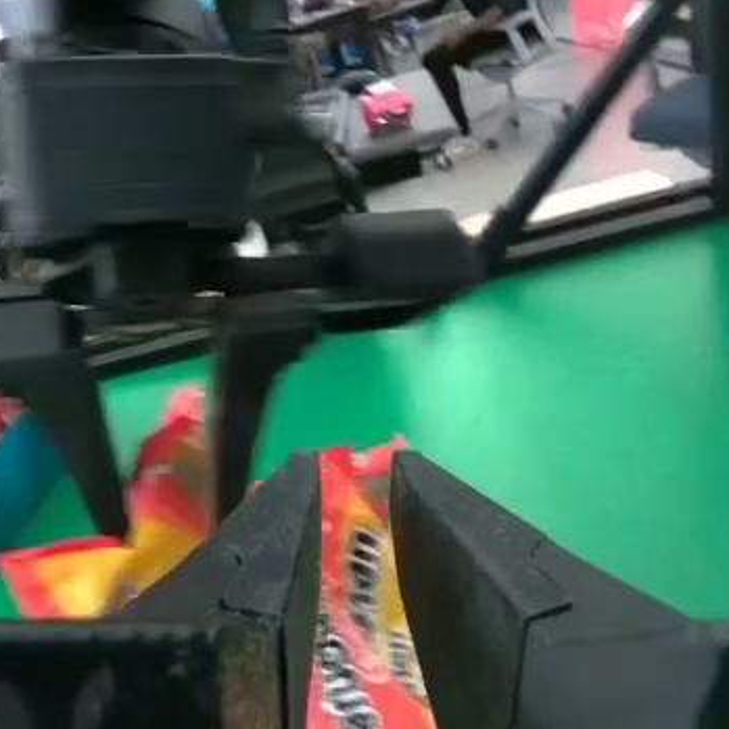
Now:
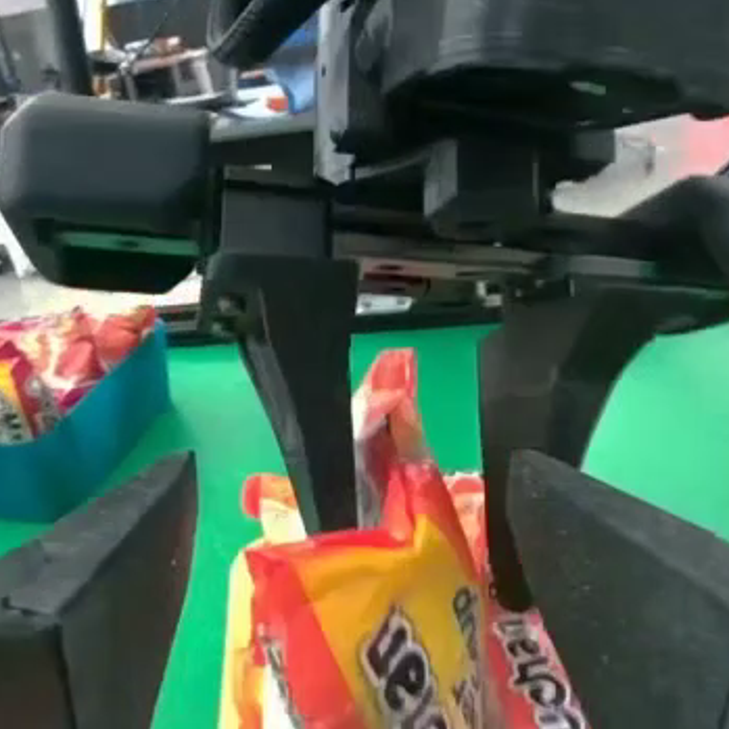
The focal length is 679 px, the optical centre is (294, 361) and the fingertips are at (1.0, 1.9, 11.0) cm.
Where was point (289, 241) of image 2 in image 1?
[32, 332]
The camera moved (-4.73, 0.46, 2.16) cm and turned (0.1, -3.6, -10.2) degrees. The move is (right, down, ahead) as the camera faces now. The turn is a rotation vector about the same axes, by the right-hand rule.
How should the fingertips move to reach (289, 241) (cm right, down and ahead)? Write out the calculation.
Match in image 1: (32, 332)
Lens distortion: small
Corrected for the turn = (32, 332) rotated by (-0.1, 3.6, 10.2) degrees = (89, 293)
Parallax in x = 89 - 289 = -200 px
Pixels from centre = 89 - 294 = -205 px
Depth = (focal length * move right - pixels from centre * move ahead) / parallax = (679 * (-4.73) - (-205) * 2.16) / (-200) = (-3211.67 - (-442.8)) / (-200) = -2768.87 / (-200) = 13.8 cm
Right of the camera = (x - centre x) * depth / focal length = (289 - 294) * 13.8 / 679 = -0.1 cm
Down from the camera = (y - centre y) * depth / focal length = (241 - 361) * 13.8 / 679 = -2.4 cm
Offset = (right, down, depth) - fingertips = (-0.1, -2.4, 13.8) - (1.0, 1.9, 11.0) = (-1.1, -4.3, 2.8) cm
Is that point where the fingertips would close? no
